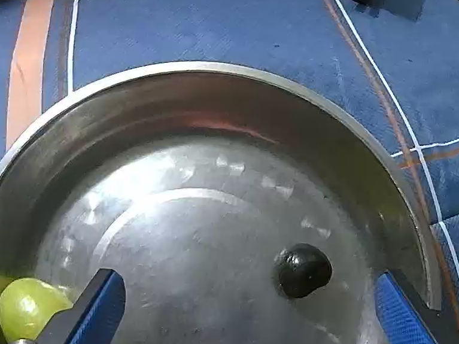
which of the green fruit at pixel [27, 306] and the dark fruit at pixel [303, 267] does the camera see from farther away the dark fruit
Jaw opening for the dark fruit at pixel [303, 267]? A rough figure will do. Don't use digits. three centimetres
Please determine how far apart the dark fruit at pixel [303, 267] and the green fruit at pixel [27, 306] are. A rough figure will do. Don't use digits. thirteen centimetres
